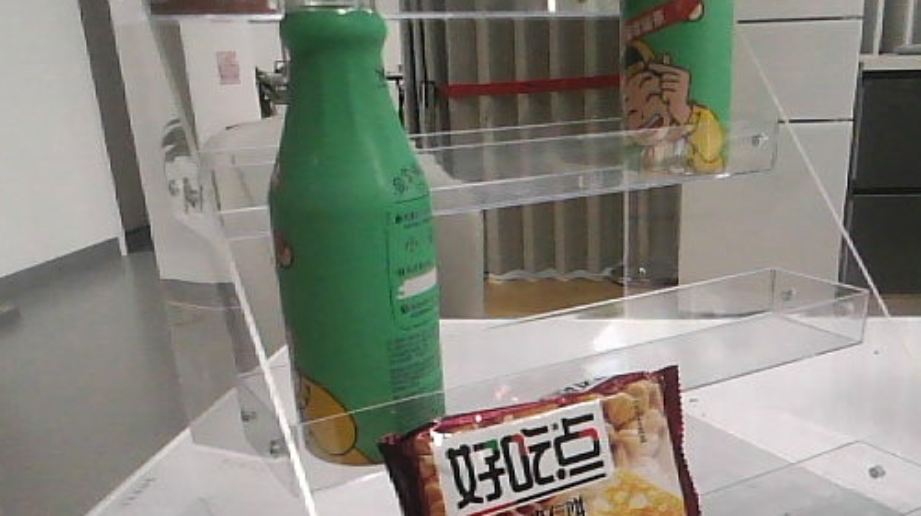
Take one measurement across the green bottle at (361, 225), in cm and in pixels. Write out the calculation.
Physical size ≈ 6.3 cm
Edge pixels: (274, 235), (431, 217)
Apparent size = √((431 - 274)² + (235 - 217)²) = 158 px
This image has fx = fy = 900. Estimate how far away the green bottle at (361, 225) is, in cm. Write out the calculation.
Depth = focal length · physical size / apparent size = 900 · 6.3 / 158 = 35.9 cm
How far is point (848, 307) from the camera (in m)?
0.522
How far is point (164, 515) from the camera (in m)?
0.561
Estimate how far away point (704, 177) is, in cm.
53.8
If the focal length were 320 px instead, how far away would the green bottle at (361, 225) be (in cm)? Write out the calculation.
Depth = focal length · physical size / apparent size = 320 · 6.3 / 158 = 12.8 cm
